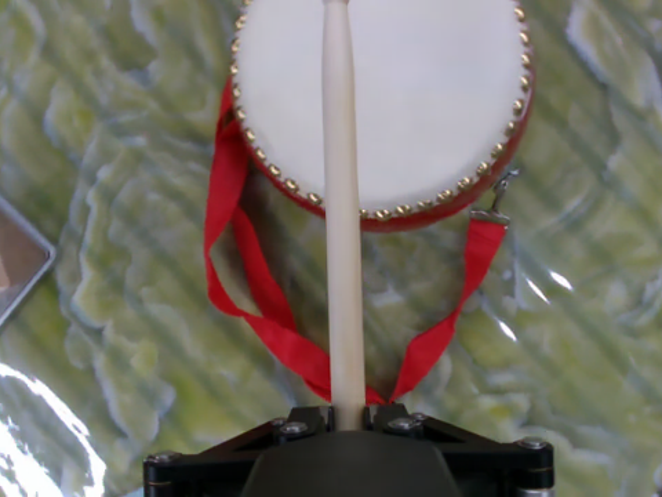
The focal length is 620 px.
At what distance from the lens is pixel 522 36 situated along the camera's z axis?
1.079 ft

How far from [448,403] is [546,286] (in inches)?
4.34

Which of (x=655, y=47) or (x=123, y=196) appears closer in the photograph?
(x=655, y=47)

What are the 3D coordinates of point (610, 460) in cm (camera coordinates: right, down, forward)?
(20.0, 15.1, 43.9)

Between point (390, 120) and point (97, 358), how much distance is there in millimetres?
298

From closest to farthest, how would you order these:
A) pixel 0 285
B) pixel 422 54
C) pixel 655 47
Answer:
1. pixel 422 54
2. pixel 655 47
3. pixel 0 285

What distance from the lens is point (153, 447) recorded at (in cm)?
48.0

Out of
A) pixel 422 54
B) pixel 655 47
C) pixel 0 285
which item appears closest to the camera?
pixel 422 54

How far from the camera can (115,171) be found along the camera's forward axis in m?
0.473

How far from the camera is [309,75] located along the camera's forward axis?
13.41 inches

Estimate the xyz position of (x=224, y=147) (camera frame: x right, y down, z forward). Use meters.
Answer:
(-0.074, -0.070, 0.437)

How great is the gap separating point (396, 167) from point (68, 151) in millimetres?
272

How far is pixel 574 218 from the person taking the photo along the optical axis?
1.421ft

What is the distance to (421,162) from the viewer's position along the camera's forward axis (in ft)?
1.105

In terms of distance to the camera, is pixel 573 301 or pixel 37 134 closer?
pixel 573 301

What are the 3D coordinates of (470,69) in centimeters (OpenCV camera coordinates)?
(7.5, -9.5, 33.1)

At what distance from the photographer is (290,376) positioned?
0.464m

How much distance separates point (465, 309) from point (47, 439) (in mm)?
336

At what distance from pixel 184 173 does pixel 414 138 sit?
0.202 meters

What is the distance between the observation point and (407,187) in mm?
339

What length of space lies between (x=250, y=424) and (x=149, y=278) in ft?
0.438

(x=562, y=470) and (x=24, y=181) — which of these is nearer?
(x=562, y=470)

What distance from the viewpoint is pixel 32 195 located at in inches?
19.00
